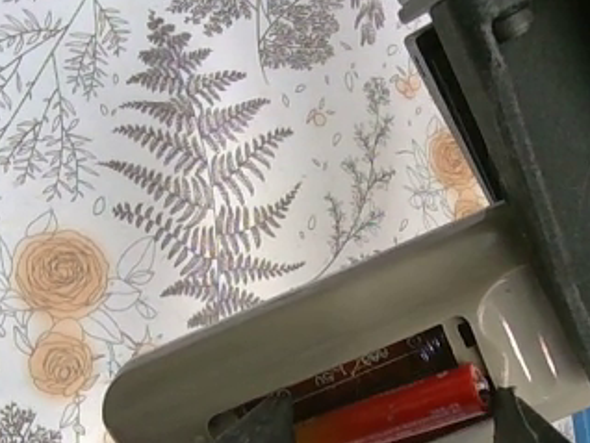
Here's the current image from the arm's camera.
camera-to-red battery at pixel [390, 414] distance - 5.5 inches.
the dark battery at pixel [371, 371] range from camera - 5.8 inches.
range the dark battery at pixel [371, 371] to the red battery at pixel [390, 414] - 0.4 inches.
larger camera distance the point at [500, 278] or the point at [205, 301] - The point at [205, 301].
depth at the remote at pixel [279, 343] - 5.6 inches.
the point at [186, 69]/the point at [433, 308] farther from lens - The point at [186, 69].
